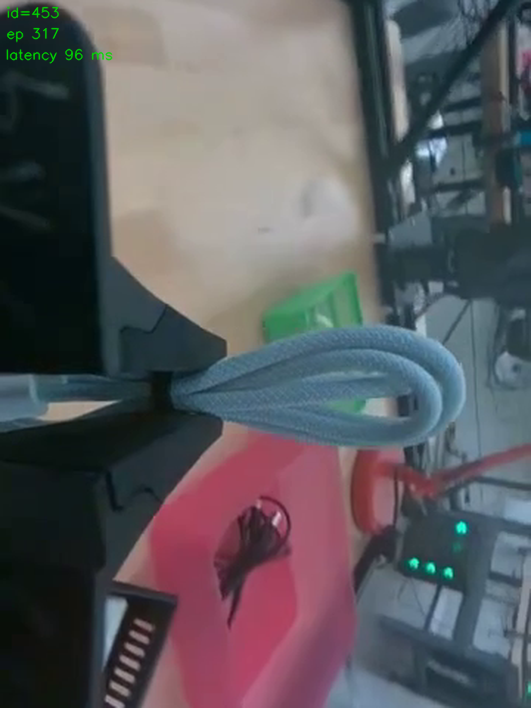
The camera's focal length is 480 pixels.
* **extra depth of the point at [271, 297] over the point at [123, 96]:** 6 inches
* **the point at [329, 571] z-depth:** 20 inches
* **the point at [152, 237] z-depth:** 13 inches
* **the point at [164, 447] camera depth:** 3 inches
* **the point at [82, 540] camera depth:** 2 inches
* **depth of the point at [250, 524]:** 16 inches
